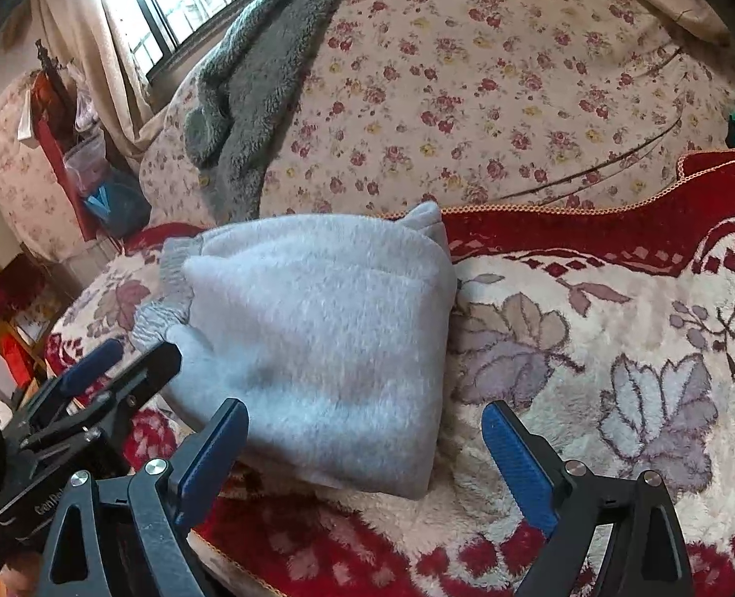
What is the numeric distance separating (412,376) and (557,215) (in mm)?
361

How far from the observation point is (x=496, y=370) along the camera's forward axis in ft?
0.728

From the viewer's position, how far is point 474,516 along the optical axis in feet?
0.496

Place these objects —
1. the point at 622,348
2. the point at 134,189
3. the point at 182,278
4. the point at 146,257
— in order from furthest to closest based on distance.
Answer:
the point at 134,189 > the point at 146,257 > the point at 182,278 > the point at 622,348

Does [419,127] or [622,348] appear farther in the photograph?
[419,127]

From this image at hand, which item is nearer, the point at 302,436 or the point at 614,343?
the point at 302,436

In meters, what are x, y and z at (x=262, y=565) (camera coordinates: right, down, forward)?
(-0.083, 0.209, 0.165)

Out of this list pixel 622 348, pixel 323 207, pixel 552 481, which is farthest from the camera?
pixel 323 207

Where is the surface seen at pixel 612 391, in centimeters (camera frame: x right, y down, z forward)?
(18.9, 6.8, 17.4)

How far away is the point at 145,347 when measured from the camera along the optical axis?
21.4cm

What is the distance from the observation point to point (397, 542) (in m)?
0.155

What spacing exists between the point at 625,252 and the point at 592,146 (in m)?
0.163

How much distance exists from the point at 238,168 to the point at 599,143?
63.0 centimetres

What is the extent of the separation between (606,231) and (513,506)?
0.380 m

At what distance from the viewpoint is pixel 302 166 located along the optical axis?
530 millimetres

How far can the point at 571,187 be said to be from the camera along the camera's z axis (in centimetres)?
35.6

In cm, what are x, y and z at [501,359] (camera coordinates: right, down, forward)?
(10.7, 4.8, 22.7)

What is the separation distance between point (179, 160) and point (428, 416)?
34.77 inches

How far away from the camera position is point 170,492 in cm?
5.9

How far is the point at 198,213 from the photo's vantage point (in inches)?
26.38

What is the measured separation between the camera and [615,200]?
329mm

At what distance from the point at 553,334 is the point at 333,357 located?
0.630ft

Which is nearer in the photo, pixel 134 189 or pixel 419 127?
pixel 419 127
